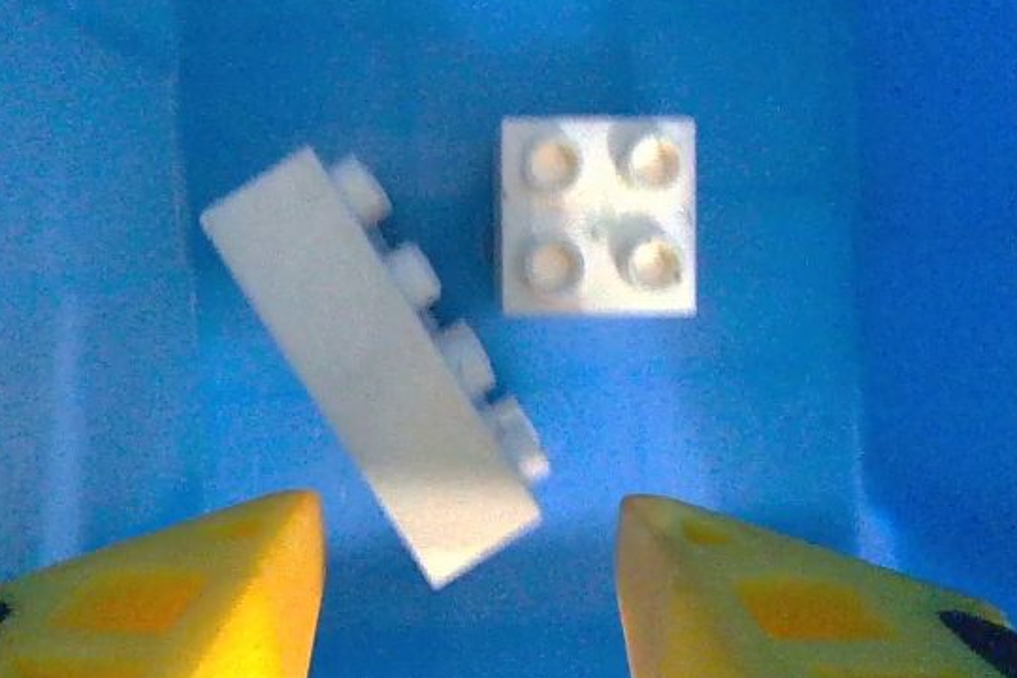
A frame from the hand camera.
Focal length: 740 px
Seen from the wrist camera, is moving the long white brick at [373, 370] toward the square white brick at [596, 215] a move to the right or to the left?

right

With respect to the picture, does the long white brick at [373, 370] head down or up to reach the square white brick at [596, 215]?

up

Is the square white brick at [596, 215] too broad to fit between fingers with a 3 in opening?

nope

